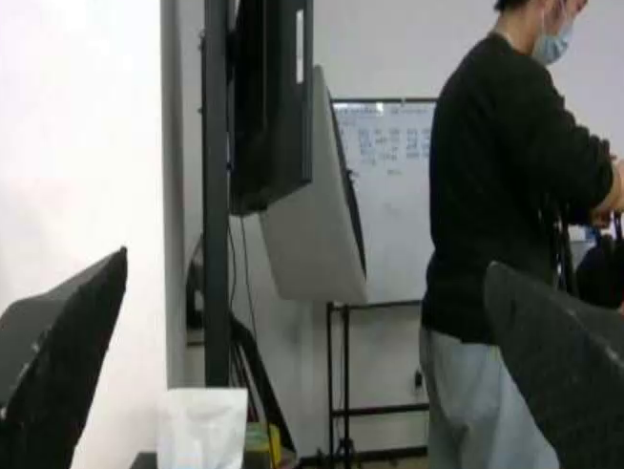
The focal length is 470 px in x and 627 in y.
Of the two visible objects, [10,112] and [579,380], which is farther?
[10,112]

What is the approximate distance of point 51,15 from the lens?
0.695 metres

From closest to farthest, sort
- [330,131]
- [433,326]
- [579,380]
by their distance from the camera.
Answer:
[579,380] < [433,326] < [330,131]

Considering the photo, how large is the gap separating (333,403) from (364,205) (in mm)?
958

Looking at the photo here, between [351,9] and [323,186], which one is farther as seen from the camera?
[351,9]

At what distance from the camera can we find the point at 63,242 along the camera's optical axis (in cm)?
69.0

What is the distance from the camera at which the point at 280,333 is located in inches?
116.91

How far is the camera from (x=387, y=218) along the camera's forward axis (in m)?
2.840

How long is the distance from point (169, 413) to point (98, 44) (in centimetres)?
43.9

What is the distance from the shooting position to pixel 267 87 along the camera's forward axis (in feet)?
2.645

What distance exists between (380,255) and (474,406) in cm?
159.9

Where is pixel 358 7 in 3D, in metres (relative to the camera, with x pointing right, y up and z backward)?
(0.280, 1.070, -3.051)

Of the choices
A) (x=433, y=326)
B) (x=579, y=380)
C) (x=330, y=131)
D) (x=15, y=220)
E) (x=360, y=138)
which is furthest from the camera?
(x=360, y=138)

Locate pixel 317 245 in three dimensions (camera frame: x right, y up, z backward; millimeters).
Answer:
(16, -34, -1896)

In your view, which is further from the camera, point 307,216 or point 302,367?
point 302,367

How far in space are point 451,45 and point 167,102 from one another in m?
2.699

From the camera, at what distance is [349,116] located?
9.234ft

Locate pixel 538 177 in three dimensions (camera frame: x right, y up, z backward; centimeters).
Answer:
(56.4, 10.5, -123.1)

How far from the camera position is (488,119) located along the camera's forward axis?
4.296 feet

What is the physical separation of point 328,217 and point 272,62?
3.424 ft

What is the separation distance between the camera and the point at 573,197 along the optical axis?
1.218 meters

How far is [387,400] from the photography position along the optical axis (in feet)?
9.898

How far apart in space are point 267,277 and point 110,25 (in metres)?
2.279
